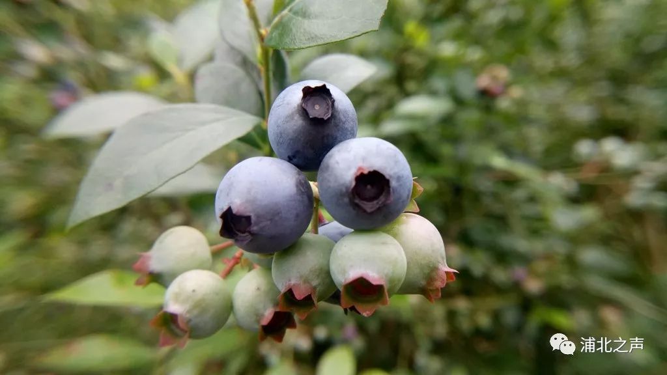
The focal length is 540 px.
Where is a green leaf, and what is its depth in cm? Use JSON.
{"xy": [155, 153], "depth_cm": 10.0}
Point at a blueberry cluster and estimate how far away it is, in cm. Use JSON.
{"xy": [284, 219], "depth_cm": 8.3}
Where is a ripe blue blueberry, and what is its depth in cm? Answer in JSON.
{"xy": [263, 205], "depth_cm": 8.2}
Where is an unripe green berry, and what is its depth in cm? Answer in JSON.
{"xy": [421, 256], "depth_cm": 8.8}
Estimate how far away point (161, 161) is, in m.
0.099
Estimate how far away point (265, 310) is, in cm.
9.5
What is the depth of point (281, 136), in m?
0.089
